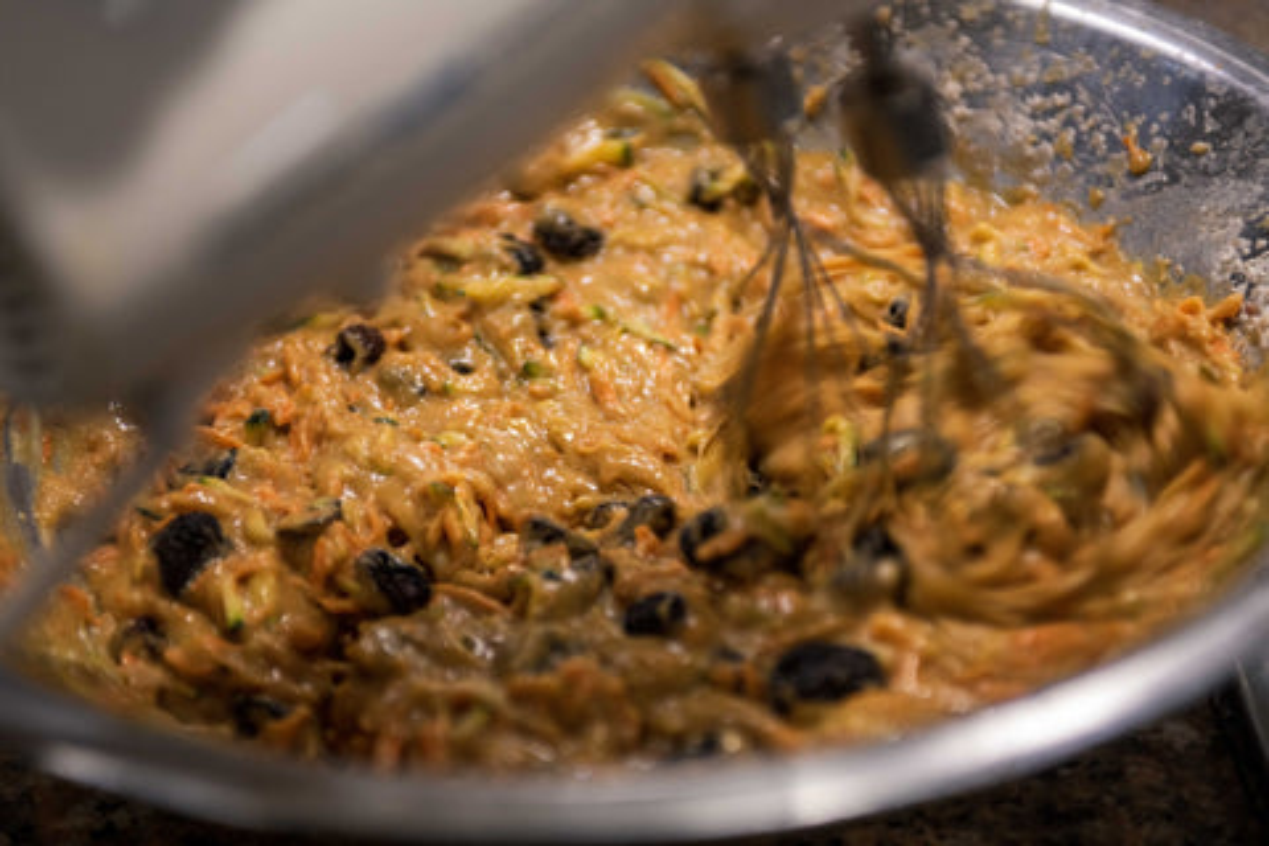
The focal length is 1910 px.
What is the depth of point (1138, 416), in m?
0.312
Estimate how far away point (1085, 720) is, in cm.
23.7
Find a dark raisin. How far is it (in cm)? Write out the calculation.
Location: (823, 675)
Edges: (770, 683), (879, 664)
Size in the image = sqrt((879 - 770)**2 + (683 - 664)**2) = 111 px
Physical size ~ 1.6 cm
Distance from the camera = focal length * physical size / size in the image = 1910 * 1.6 / 111 = 27.5 cm
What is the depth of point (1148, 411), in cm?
31.2
